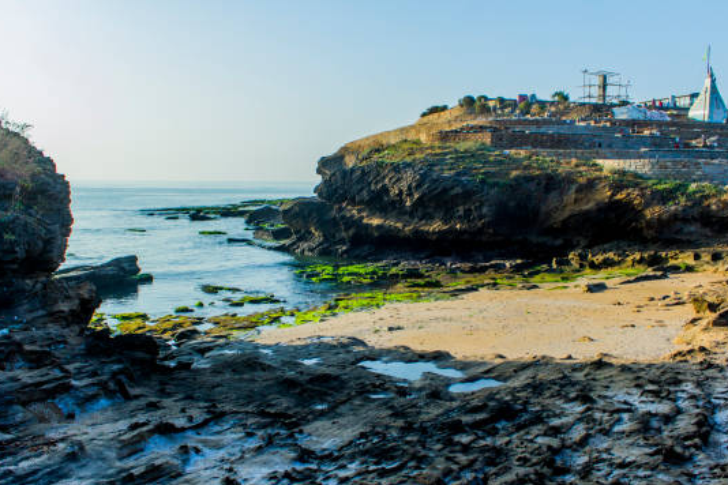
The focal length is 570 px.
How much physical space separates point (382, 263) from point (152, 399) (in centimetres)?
2198

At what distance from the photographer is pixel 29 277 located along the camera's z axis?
12.3m

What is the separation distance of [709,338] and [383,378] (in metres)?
5.80

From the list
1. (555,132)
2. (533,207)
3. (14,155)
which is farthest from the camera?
(555,132)

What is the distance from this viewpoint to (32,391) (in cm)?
748

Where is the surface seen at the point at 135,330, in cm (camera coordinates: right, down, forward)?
(-682, 263, 1706)

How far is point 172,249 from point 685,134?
116 feet

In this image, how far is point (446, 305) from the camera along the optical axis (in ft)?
57.8

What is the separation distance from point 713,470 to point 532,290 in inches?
542

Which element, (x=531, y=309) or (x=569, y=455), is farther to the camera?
(x=531, y=309)

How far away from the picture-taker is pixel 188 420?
24.0ft

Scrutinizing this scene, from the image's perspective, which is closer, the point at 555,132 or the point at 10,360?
the point at 10,360

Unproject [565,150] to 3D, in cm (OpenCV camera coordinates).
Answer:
(1137, -520, 3241)

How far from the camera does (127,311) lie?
68.5 feet

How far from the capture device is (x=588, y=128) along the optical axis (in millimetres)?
37005

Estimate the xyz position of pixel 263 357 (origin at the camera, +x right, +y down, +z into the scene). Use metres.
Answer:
(-1.98, 2.27, 11.24)

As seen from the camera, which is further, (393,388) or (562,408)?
(393,388)

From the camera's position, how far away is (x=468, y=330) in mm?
14015

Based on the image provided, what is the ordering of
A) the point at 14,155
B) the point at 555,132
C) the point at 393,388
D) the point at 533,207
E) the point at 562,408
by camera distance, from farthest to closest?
the point at 555,132, the point at 533,207, the point at 14,155, the point at 393,388, the point at 562,408

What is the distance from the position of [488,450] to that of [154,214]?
254 ft

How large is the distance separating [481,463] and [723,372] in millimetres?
4533

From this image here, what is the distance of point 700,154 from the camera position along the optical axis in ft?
98.4

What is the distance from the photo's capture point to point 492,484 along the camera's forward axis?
18.1ft
